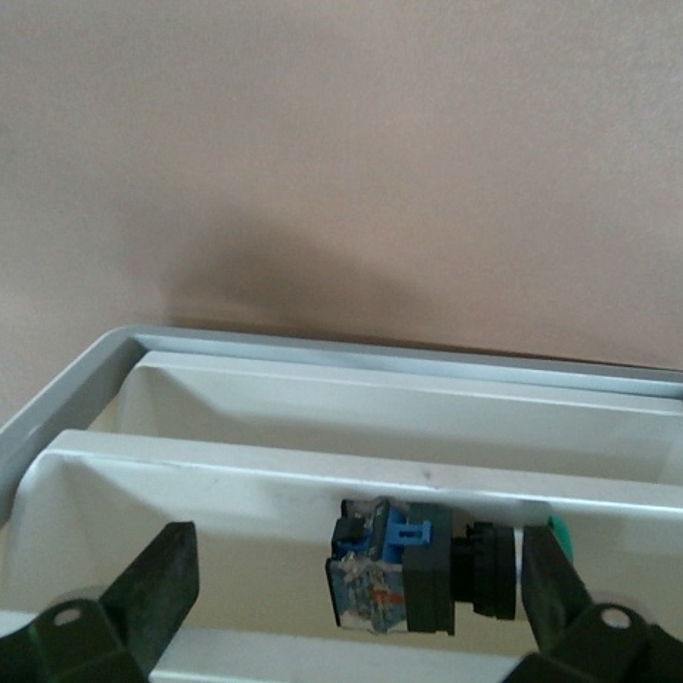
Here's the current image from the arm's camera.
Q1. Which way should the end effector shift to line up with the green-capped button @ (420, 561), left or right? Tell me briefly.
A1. Confirmed: right.

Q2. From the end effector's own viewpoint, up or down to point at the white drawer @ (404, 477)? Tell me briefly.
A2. Up.

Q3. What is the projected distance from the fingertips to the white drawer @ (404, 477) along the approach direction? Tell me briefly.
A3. About 21 mm, forward only.

